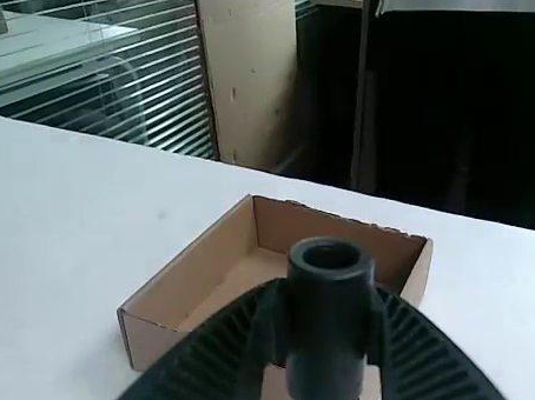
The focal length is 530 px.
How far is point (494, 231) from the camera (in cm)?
48.0
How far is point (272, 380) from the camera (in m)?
0.291
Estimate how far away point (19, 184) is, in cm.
52.9
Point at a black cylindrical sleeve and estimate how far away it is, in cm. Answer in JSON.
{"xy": [330, 318], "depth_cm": 12.1}
